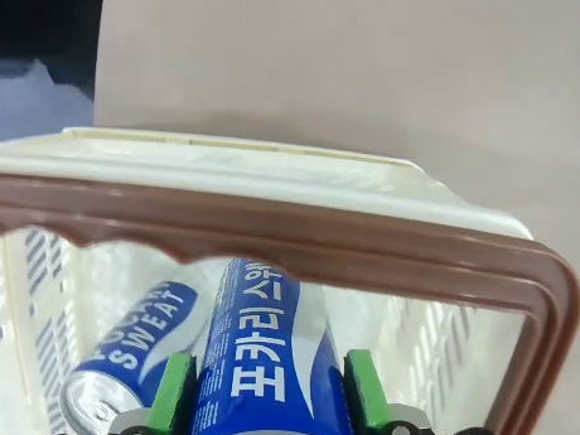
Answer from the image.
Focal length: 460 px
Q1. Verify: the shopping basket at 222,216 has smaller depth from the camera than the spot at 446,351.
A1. yes

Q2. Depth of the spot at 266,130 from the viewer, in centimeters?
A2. 29.5 centimeters

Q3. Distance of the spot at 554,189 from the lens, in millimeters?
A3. 288 millimeters

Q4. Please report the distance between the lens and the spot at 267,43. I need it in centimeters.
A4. 28.0 centimeters

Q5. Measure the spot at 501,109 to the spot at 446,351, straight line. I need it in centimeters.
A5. 17.9 centimeters

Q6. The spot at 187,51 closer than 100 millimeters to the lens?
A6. no

